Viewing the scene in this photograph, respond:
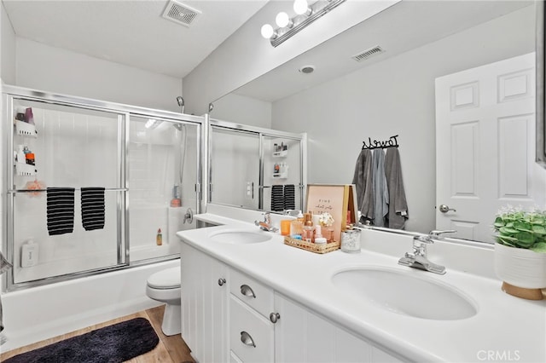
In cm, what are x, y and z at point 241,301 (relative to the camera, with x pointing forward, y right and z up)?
(102, -12, -48)

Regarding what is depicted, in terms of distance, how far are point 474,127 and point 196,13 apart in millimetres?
2106

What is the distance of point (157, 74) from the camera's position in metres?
3.15

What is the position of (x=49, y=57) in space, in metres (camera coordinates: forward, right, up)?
(2.50, -2.18, 1.21)

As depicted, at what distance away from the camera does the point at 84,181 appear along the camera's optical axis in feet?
8.71

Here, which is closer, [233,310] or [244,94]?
[233,310]

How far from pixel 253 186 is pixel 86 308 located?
63.2 inches

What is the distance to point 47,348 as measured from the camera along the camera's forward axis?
171 centimetres

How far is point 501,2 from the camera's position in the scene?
0.84 m

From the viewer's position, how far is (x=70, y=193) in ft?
6.67

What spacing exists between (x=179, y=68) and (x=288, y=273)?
294 cm

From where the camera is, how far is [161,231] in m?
2.95

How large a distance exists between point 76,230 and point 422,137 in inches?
123

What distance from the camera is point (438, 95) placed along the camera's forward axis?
985 millimetres

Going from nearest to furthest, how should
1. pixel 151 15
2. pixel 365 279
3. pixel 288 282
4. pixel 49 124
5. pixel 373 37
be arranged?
1. pixel 288 282
2. pixel 365 279
3. pixel 373 37
4. pixel 151 15
5. pixel 49 124

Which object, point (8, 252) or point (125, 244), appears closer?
point (8, 252)

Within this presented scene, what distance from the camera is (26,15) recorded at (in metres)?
2.07

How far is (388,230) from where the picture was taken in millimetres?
1147

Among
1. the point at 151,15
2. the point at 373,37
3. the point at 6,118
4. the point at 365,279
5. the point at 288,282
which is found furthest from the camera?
the point at 151,15

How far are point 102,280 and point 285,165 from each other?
5.76ft

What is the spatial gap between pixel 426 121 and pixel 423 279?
601 millimetres

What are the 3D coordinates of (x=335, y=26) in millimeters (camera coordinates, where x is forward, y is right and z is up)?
(1379, 338, 834)
